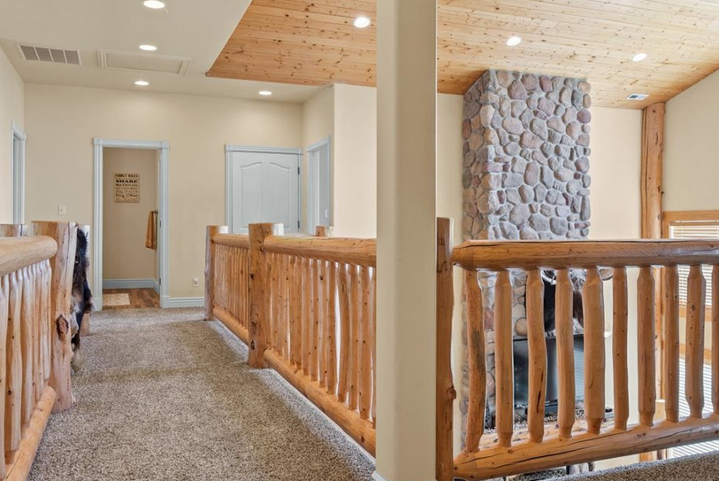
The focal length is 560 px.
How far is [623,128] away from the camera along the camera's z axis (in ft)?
25.9

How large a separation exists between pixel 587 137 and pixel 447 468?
6331 millimetres

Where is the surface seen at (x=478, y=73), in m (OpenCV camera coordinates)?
(1.39, -1.97, 6.60)

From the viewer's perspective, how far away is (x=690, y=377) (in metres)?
2.30

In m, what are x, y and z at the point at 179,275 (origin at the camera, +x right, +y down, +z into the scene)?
(-2.18, 0.43, 6.82)

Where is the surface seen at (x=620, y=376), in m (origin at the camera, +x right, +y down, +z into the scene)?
(0.97, 0.50, 2.13)

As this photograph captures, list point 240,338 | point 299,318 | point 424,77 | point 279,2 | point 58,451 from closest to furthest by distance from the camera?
point 424,77, point 58,451, point 299,318, point 240,338, point 279,2

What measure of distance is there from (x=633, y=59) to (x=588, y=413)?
5.88m

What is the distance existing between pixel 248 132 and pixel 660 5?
479 centimetres

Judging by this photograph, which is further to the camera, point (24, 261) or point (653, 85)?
point (653, 85)

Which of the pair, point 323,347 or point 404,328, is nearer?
point 404,328

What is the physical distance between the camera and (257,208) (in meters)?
7.17

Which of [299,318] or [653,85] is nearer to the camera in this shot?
[299,318]

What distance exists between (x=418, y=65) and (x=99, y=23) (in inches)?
150

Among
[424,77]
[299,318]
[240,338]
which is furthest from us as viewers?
[240,338]

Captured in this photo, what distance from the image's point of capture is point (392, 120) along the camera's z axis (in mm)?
1667

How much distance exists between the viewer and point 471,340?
6.14ft

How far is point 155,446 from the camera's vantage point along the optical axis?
227 cm

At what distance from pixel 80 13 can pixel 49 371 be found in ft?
9.72

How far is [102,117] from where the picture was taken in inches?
256

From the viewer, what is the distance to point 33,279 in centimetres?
214

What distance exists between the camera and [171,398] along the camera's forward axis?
2899 mm

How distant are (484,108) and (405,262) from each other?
5.31 metres
